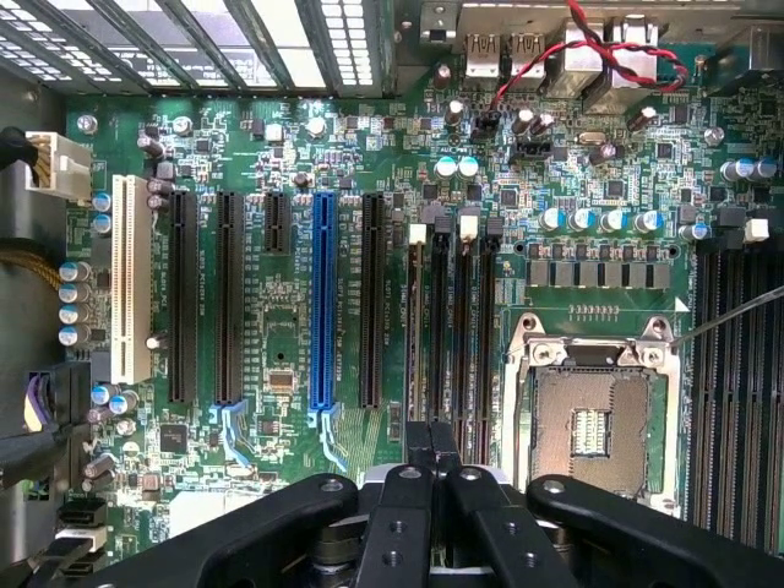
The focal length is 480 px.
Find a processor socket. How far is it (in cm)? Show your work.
Position in the image: (600, 423)
Endpoints: (502, 412), (678, 416)
Apparent size = sqrt((678 - 502)**2 + (416 - 412)**2) = 176 px
Physical size ~ 7.7 cm
Distance = focal length * physical size / apparent size = 480 * 7.7 / 176 = 21.0 cm
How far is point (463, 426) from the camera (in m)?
0.207
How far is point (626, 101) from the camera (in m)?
0.190
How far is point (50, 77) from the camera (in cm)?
19.1
